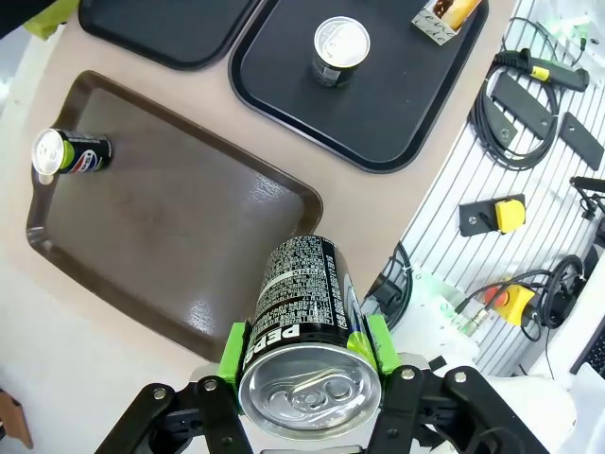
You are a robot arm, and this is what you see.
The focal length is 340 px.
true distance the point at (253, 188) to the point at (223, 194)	4 centimetres
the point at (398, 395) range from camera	10 centimetres
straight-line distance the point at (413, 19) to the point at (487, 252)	45 centimetres
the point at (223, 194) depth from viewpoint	43 centimetres
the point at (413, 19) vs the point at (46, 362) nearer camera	the point at (413, 19)
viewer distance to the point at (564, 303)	60 centimetres
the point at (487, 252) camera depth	61 centimetres
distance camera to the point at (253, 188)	43 centimetres
